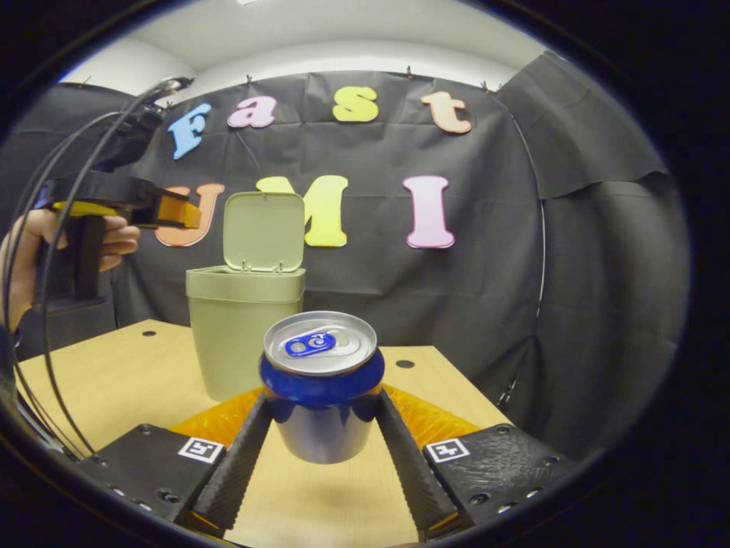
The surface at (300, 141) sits 81.5 centimeters from the camera.
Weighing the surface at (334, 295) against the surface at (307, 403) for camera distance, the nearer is the surface at (307, 403).
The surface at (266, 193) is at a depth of 48.7 centimeters.
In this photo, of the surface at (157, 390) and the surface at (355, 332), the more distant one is the surface at (157, 390).
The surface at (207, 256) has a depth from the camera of 77.6 centimeters.
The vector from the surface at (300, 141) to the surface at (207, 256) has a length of 64.1 centimeters.
